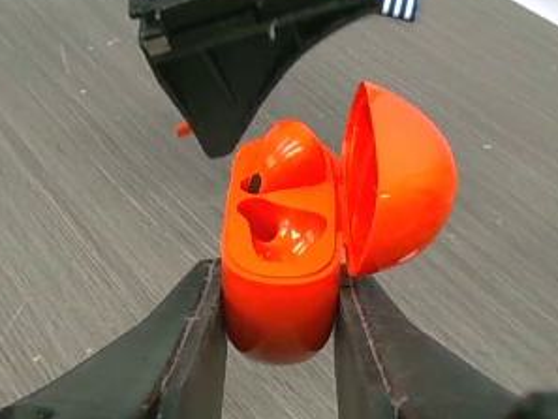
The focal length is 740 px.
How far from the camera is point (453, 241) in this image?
41.4cm

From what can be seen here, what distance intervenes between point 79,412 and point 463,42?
574 mm

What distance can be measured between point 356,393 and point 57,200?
330mm

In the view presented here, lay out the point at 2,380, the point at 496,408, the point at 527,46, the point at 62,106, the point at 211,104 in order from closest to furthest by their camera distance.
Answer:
1. the point at 496,408
2. the point at 2,380
3. the point at 211,104
4. the point at 62,106
5. the point at 527,46

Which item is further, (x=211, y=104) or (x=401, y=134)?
(x=211, y=104)

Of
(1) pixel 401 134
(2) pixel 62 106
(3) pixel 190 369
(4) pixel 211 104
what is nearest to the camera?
(3) pixel 190 369

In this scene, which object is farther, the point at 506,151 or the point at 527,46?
the point at 527,46

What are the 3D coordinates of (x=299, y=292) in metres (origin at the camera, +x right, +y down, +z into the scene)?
(0.003, 0.013, 0.118)

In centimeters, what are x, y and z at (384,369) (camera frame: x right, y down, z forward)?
(1.3, 1.9, 9.0)

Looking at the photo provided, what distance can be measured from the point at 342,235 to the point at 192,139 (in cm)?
33.4

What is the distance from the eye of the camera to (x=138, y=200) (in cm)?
40.5

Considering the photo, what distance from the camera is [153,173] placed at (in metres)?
0.424

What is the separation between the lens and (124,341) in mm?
102

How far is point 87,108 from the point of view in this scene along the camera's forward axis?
0.463 m

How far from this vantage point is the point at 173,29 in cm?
28.7

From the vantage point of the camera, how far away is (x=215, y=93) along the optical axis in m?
0.330

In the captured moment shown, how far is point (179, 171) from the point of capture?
428mm

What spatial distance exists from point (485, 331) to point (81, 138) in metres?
0.253

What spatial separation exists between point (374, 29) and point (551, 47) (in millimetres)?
152

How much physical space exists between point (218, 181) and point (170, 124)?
60 mm

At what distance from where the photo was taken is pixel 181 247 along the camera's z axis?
0.383 m

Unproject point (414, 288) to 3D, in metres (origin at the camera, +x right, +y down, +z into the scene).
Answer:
(0.070, 0.041, 0.383)
